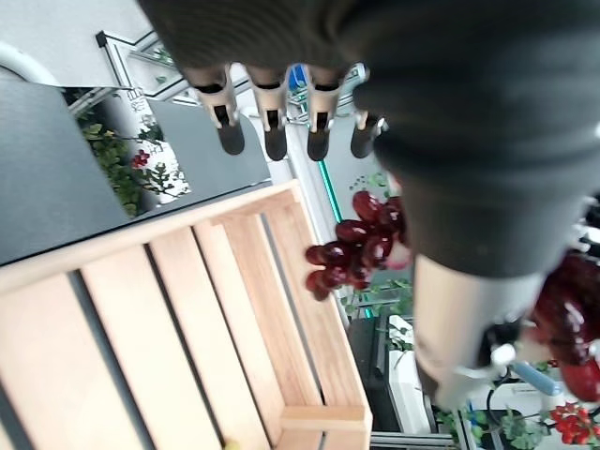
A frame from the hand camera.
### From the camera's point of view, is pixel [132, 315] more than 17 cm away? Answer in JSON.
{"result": true}

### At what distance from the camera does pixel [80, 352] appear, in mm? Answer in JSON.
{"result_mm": 245}

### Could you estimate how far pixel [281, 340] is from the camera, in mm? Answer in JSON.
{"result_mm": 448}

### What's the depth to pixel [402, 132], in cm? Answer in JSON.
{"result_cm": 6}

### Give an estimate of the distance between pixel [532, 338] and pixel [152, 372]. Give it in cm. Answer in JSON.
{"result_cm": 31}

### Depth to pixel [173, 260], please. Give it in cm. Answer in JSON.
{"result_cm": 34}

